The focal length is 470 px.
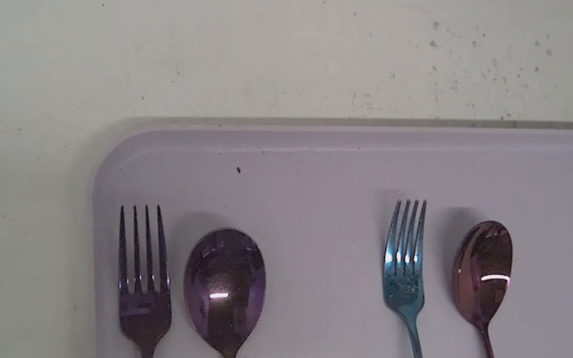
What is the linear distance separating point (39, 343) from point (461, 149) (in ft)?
0.842

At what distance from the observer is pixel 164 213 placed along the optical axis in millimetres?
226

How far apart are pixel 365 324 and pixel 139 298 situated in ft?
0.393

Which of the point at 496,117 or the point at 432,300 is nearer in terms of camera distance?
the point at 432,300

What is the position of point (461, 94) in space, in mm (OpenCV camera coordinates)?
(108, -48, 315)

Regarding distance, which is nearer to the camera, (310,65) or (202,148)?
(202,148)

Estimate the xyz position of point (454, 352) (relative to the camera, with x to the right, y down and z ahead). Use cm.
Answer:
(9.3, 9.2, 26.5)

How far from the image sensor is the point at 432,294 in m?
0.268

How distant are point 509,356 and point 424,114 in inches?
5.59

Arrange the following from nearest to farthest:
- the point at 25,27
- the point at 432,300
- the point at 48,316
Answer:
the point at 48,316 → the point at 25,27 → the point at 432,300

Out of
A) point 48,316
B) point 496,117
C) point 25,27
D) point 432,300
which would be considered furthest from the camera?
point 496,117

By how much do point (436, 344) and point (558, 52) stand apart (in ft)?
0.714

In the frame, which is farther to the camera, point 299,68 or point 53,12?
point 299,68

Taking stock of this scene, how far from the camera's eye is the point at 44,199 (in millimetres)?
209

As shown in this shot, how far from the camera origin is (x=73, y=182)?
0.707 ft

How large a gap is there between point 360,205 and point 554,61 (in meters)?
0.188

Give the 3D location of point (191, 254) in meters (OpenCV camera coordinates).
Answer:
(-0.045, 0.034, 0.213)

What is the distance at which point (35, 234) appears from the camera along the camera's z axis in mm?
203

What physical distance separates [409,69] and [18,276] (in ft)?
0.805

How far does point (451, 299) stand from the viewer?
10.71 inches

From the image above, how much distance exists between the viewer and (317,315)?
241 mm

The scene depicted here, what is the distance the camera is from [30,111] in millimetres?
217

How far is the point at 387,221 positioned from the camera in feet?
0.887
